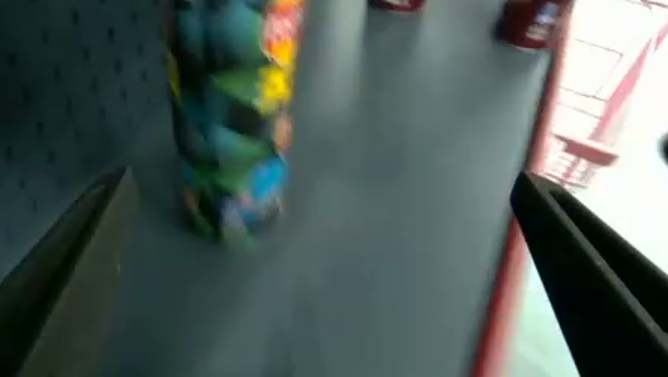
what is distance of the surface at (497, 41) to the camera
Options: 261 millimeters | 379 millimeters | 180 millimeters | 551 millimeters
551 millimeters
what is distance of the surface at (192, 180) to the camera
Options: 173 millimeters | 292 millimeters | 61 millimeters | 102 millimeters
292 millimeters
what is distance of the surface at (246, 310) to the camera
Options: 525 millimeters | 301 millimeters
301 millimeters
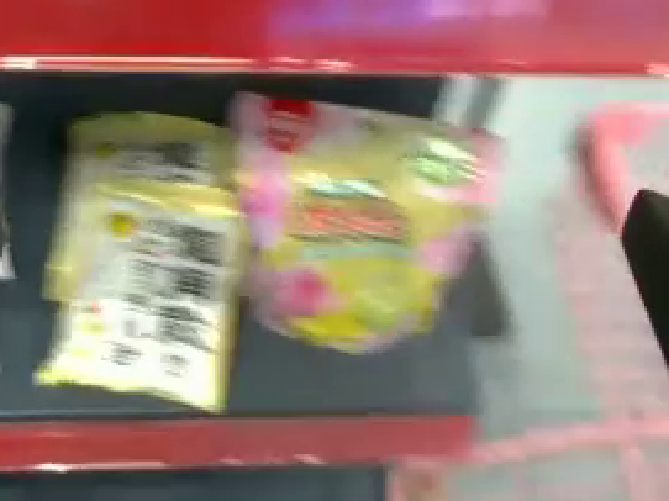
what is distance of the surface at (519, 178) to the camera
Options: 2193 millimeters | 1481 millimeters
1481 millimeters
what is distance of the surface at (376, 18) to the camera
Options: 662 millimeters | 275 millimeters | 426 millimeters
275 millimeters
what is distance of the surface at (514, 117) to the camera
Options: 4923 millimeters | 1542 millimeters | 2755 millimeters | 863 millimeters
1542 millimeters
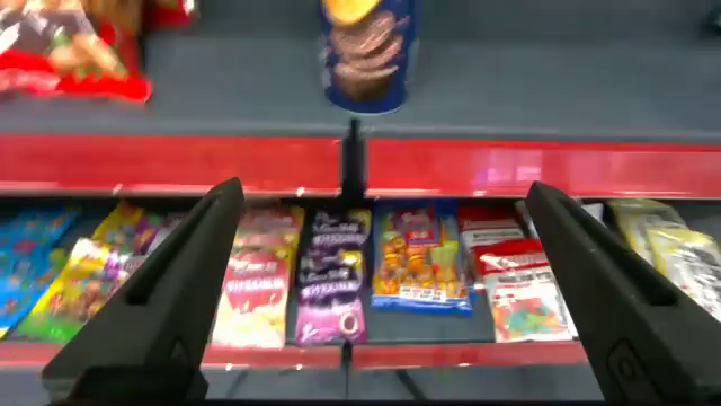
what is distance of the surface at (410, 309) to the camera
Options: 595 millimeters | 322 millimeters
595 millimeters
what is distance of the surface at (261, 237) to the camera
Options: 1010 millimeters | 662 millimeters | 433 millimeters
662 millimeters
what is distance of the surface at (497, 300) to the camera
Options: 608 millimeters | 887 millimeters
608 millimeters
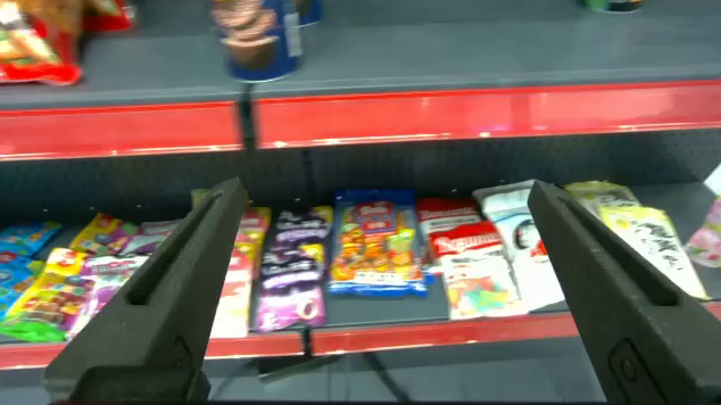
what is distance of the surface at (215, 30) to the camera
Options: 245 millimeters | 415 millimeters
415 millimeters
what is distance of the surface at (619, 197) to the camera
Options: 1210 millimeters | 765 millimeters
765 millimeters
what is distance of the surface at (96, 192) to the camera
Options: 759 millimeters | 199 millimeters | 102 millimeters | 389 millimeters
759 millimeters
